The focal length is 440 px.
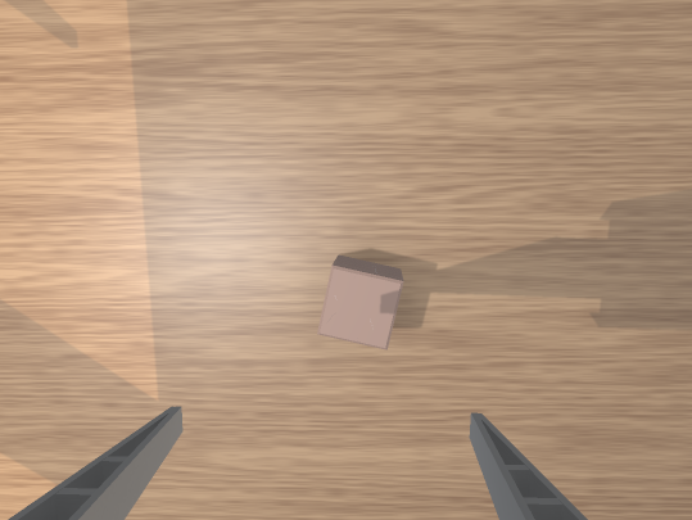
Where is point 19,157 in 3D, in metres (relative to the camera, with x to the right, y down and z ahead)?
(-0.195, -0.062, 0.273)

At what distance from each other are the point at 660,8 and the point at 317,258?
0.235 meters

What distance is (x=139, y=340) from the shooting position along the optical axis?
0.938 ft

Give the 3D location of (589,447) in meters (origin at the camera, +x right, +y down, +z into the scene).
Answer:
(0.153, 0.117, 0.274)

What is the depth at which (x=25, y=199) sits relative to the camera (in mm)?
277

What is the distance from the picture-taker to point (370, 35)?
0.245 meters

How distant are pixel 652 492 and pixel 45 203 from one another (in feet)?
1.368

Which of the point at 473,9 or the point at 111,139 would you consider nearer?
the point at 473,9

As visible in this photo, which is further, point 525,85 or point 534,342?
point 534,342

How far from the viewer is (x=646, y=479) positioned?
27.5 cm

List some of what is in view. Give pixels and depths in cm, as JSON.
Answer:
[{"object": "block", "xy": [361, 302], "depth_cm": 23.1}]

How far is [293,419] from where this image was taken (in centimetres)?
28.6

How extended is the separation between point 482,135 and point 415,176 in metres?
0.044

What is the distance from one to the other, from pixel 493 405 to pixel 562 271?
0.304 feet

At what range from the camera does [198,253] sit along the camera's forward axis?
274 mm

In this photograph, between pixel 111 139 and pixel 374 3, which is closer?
pixel 374 3

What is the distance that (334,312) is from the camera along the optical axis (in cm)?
23.3

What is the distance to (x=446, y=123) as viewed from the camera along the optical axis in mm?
249
